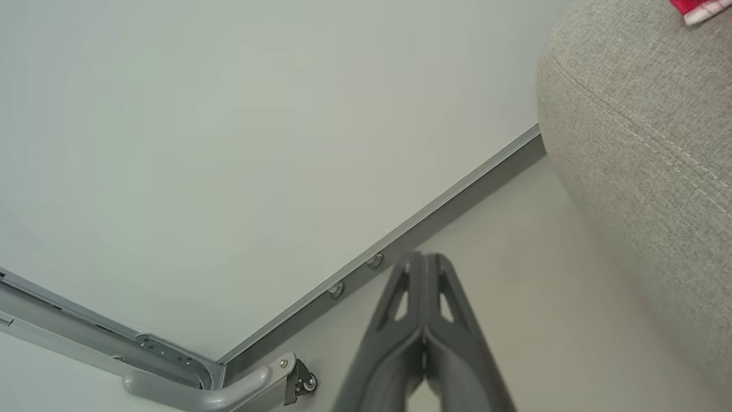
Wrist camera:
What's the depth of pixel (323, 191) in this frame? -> 71cm.
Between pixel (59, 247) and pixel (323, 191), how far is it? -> 43cm.
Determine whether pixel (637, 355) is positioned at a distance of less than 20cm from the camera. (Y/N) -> N.
